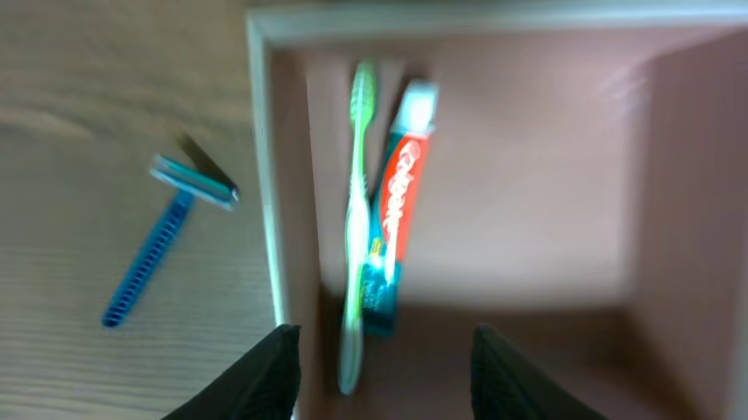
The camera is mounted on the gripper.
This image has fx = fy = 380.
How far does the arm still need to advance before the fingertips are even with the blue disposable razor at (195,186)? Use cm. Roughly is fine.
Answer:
12
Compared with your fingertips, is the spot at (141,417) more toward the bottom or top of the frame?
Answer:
Bottom.
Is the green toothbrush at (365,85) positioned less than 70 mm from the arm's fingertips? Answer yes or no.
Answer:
No.
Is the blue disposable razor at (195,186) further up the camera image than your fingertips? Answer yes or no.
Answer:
Yes.
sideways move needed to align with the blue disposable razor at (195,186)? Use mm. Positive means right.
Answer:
-99
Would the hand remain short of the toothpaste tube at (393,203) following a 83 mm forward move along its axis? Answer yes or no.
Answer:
Yes.
